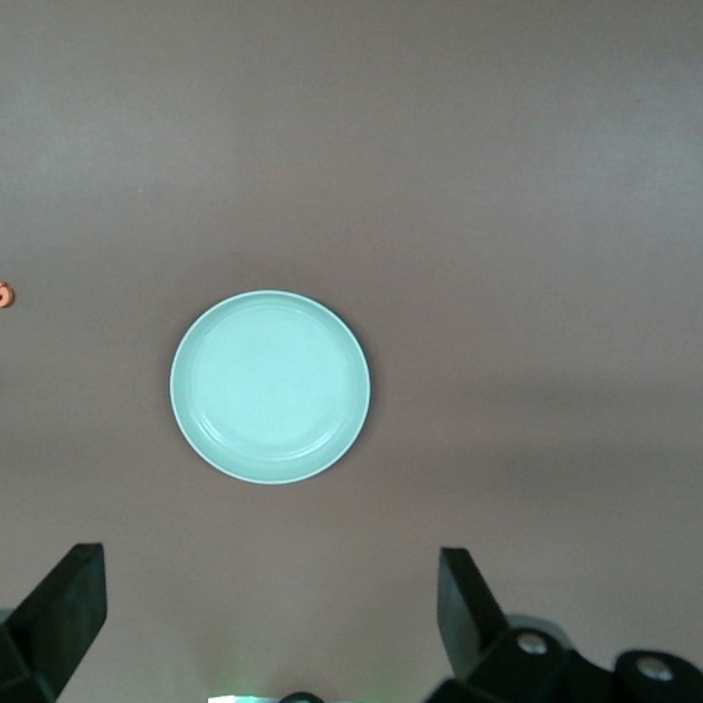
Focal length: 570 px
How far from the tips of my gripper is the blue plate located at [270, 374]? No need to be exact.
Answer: 42 cm
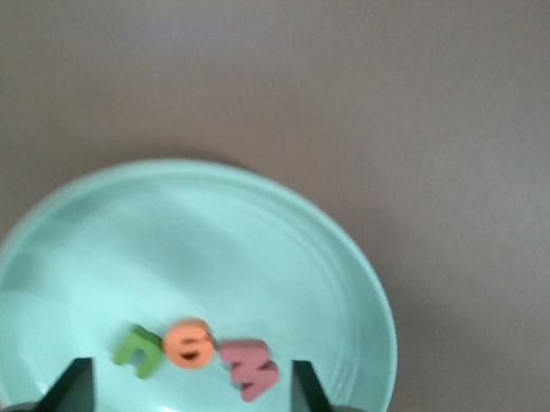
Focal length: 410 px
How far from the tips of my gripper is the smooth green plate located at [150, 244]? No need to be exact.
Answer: 6 cm
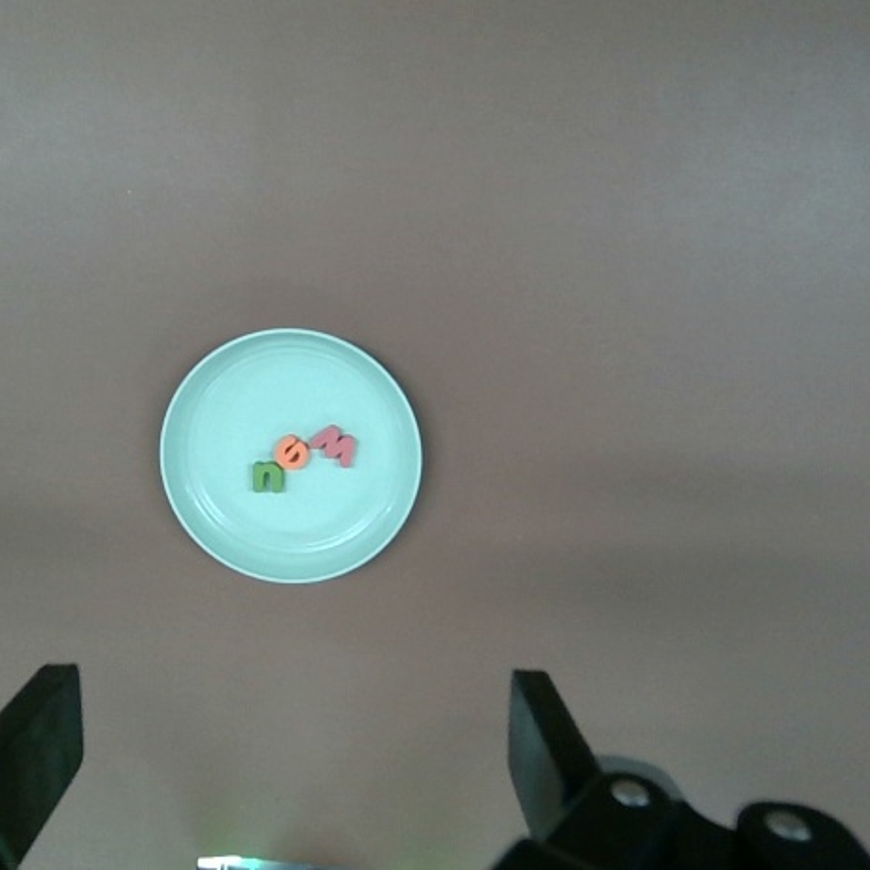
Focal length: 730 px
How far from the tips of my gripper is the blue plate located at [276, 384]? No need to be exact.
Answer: 41 cm
